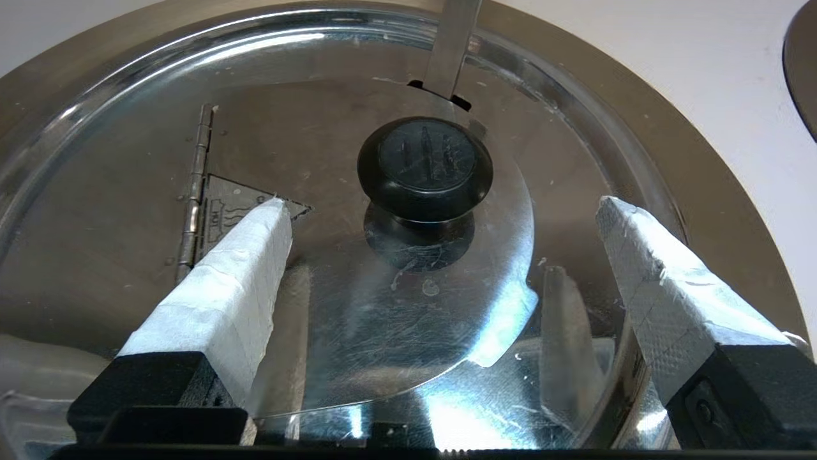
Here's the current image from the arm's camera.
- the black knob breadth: 0.043 m
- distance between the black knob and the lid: 0.052 m
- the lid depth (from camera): 0.127 m
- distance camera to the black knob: 0.128 m
